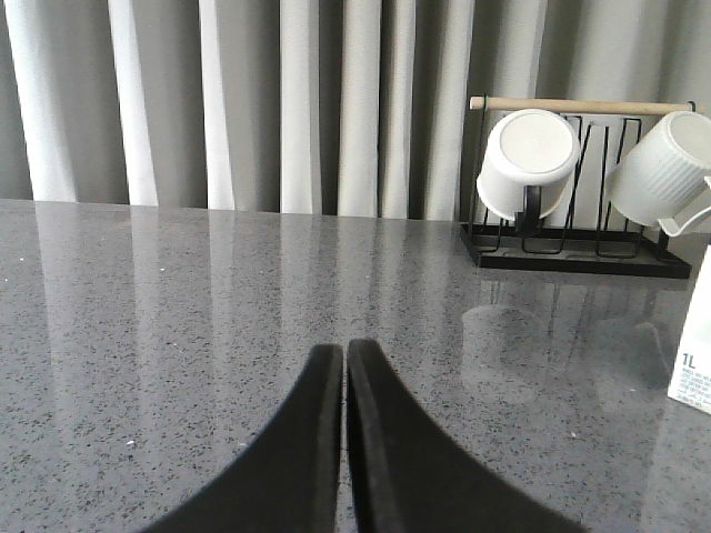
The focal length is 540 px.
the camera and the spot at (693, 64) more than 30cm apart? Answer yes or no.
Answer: yes
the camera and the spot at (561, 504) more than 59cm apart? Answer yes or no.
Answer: no
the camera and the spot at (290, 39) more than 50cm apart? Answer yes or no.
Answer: yes
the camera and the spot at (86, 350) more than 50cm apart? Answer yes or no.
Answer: no
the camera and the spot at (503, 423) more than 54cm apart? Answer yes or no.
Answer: no
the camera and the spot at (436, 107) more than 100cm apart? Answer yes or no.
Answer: no
